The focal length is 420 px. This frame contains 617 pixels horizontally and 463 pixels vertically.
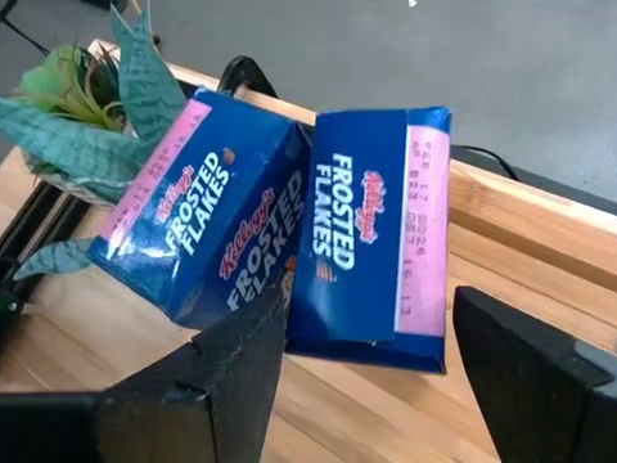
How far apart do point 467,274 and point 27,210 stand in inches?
21.97

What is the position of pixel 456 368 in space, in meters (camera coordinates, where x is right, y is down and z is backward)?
(0.075, 0.069, -0.204)

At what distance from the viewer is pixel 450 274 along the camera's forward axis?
8.64 inches

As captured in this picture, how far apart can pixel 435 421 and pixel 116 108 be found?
353 mm

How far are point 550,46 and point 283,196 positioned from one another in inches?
60.43

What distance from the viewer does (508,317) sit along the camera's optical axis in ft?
0.271

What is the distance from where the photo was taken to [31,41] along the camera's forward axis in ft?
7.465

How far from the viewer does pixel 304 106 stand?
5.015 feet

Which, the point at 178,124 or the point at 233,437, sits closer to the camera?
the point at 233,437

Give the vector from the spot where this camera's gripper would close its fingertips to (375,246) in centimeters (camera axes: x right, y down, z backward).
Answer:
(0.1, -1.5, -0.2)

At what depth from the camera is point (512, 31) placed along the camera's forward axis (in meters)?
1.369

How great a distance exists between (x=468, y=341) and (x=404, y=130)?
0.061 meters

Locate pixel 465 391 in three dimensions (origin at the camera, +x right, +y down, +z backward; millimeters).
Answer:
(78, 79, -199)

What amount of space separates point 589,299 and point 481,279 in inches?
2.00

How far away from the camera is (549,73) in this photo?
1.277m

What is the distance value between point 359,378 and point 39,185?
52.6cm

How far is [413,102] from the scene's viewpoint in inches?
54.89

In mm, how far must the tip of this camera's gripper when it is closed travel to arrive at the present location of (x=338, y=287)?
10

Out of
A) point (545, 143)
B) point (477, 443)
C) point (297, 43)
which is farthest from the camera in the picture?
point (297, 43)

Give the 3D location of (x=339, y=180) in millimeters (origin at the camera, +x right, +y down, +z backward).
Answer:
(9, -15, -119)

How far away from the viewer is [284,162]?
137 millimetres

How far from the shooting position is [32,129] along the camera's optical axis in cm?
31.1

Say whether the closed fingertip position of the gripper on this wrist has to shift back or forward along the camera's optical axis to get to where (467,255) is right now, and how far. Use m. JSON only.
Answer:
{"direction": "forward", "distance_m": 0.111}

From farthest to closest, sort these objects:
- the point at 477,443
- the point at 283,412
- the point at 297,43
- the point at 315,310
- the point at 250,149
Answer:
the point at 297,43 → the point at 283,412 → the point at 477,443 → the point at 250,149 → the point at 315,310

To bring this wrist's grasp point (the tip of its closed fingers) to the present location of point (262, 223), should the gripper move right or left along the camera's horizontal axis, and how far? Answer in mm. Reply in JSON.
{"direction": "left", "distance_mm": 32}

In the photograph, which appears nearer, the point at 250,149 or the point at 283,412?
the point at 250,149

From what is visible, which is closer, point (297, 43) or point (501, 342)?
point (501, 342)
